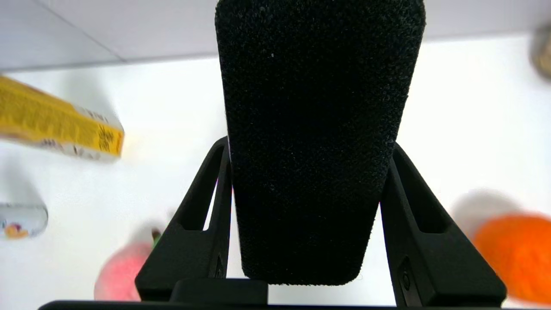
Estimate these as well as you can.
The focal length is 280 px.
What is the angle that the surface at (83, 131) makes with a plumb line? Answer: roughly 4 deg
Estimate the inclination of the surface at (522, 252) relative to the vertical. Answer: roughly 75 deg
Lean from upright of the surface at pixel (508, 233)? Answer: roughly 53 deg
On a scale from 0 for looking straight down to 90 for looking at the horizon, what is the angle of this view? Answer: roughly 20 deg
